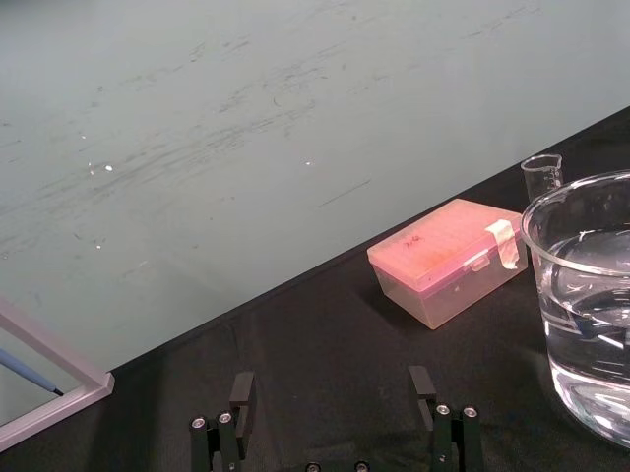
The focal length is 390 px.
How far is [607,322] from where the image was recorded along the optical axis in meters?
0.164

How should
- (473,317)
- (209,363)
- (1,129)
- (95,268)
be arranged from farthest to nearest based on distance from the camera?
1. (95,268)
2. (1,129)
3. (209,363)
4. (473,317)

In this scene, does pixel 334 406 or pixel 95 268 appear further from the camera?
pixel 95 268

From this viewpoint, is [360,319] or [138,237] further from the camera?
[138,237]

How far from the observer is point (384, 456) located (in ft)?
0.757

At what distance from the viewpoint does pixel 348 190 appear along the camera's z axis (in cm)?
72.1

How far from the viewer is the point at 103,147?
55.7cm

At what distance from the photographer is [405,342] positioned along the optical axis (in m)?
0.304

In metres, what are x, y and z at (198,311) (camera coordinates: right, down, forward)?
(-0.217, 0.136, 0.705)

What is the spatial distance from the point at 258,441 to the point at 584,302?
220 millimetres

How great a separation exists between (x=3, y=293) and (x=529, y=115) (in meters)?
0.991

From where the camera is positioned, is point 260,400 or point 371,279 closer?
point 260,400

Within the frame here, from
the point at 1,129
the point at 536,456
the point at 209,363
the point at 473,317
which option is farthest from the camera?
the point at 1,129

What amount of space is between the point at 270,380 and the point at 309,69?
48.8cm

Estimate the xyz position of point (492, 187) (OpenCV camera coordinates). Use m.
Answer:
(0.209, -0.059, 0.467)

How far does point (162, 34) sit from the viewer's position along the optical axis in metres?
0.535

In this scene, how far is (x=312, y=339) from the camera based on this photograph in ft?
1.146

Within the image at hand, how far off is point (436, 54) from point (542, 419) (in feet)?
2.091

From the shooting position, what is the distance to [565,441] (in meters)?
0.204

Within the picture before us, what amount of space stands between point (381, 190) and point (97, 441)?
1.892 ft

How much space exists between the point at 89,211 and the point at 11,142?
0.129 meters

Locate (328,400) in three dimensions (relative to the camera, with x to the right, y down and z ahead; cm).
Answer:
(0.7, 12.0, 28.3)

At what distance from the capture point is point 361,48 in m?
0.638
